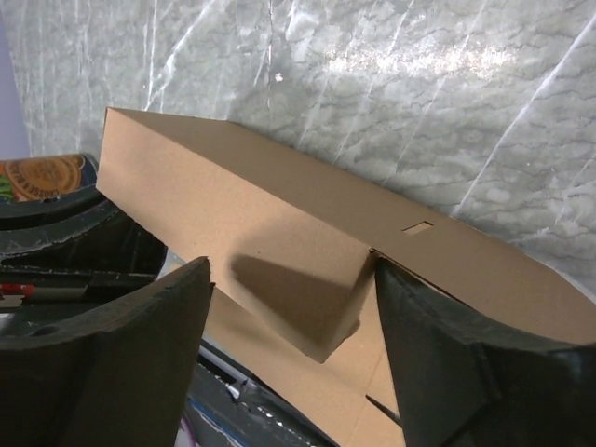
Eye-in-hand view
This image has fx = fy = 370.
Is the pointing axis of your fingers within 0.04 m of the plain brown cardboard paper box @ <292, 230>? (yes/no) yes
